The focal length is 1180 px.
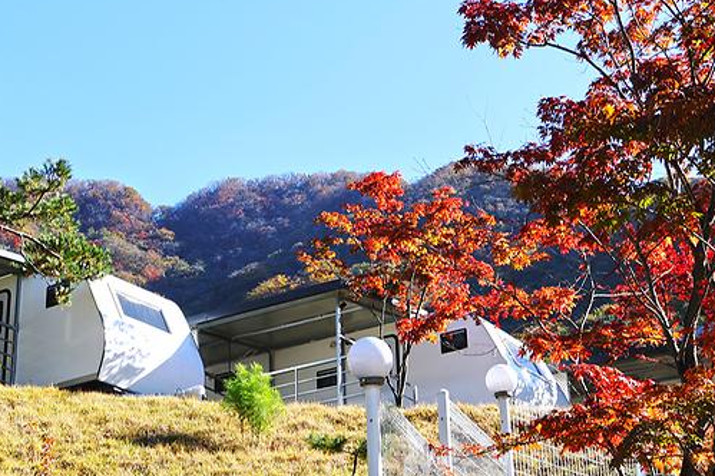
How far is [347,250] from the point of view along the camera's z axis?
15528mm

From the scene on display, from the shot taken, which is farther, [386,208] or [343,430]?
[343,430]

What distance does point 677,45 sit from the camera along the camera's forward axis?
763cm

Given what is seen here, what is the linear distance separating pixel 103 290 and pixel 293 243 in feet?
155

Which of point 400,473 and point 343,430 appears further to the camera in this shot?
point 343,430

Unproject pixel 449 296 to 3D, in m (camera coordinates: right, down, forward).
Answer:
(1.07, 0.69, 14.05)

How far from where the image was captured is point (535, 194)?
7256 millimetres

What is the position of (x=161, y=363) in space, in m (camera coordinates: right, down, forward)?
(-4.10, 2.63, 24.43)

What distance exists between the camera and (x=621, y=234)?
27.2 feet

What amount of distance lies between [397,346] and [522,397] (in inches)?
137

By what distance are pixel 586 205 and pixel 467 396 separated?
1767 cm

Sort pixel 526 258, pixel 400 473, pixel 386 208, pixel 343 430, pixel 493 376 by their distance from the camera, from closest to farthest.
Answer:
pixel 400 473, pixel 493 376, pixel 526 258, pixel 386 208, pixel 343 430

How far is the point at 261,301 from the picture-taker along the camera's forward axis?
87.5 ft

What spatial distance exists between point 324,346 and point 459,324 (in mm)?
4150

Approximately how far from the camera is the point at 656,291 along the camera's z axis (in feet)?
27.4

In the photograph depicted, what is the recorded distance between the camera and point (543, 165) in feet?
24.6

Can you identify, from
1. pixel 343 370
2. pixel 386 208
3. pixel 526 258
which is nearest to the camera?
pixel 526 258

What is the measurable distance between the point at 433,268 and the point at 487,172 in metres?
6.59

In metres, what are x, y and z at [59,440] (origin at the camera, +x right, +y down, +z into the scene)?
(-4.35, 2.97, 16.94)

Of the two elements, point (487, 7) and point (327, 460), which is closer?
point (487, 7)

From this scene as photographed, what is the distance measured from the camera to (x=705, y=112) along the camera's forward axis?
6.69 metres

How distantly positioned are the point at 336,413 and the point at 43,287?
7.44m

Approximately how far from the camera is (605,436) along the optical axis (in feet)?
22.2
